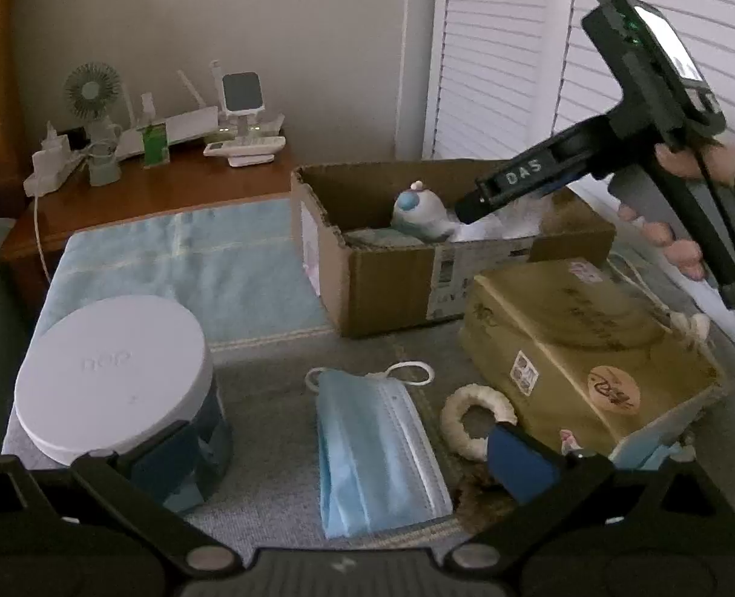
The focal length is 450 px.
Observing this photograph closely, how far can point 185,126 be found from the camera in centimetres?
76.0

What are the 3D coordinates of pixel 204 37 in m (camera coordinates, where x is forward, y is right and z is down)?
(0.761, -0.320, -0.531)

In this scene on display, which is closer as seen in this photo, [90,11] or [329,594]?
[329,594]

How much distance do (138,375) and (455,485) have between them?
15.9 centimetres

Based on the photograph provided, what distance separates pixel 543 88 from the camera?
53.6 cm

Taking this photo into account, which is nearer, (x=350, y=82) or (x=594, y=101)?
(x=594, y=101)

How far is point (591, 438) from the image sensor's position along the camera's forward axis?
0.600 feet

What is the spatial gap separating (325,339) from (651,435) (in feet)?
0.672

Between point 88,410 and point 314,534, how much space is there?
11.6 cm

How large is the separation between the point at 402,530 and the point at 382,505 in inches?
0.88

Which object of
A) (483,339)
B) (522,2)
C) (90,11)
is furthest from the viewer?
(90,11)

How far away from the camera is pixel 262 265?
1.184 feet

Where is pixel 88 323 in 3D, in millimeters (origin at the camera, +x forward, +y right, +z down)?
(195, -139, 11)

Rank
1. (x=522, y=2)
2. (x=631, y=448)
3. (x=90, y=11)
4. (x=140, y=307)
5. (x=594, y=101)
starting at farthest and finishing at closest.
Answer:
(x=90, y=11), (x=522, y=2), (x=594, y=101), (x=140, y=307), (x=631, y=448)

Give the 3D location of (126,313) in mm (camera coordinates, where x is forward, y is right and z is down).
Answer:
(201, -119, 7)

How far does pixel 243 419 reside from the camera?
241mm

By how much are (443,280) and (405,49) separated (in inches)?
32.11

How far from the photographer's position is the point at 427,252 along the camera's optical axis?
264 mm

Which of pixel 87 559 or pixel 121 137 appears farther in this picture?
pixel 121 137

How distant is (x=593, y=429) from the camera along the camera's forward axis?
0.181m

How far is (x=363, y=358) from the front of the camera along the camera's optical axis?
0.928ft

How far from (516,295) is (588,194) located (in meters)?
0.354

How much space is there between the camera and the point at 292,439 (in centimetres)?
23.2
